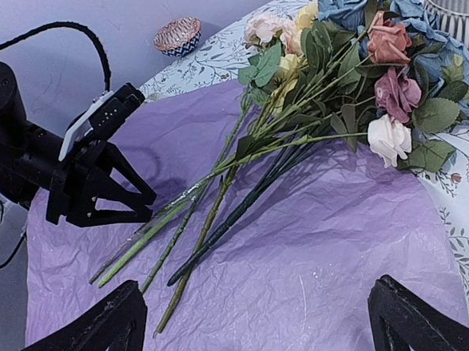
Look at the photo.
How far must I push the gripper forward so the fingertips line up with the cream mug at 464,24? about 21.3 cm
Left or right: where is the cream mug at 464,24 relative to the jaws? right
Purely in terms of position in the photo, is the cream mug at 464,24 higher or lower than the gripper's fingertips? higher
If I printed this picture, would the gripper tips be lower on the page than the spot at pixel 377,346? no
